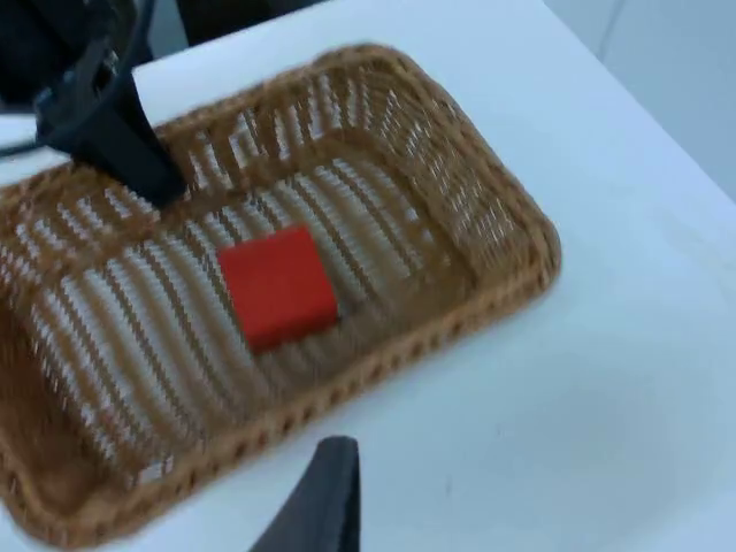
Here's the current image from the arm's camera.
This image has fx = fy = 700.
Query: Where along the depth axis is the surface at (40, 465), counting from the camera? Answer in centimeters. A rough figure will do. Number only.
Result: 44
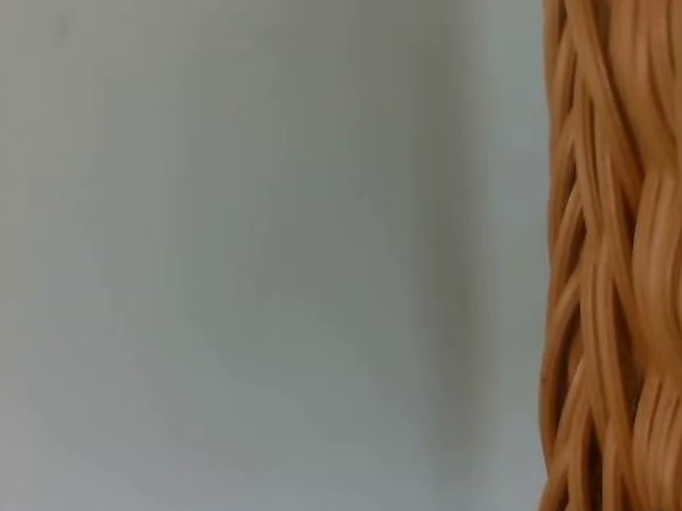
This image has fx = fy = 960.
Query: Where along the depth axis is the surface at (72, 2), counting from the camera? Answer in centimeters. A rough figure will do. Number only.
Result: 29
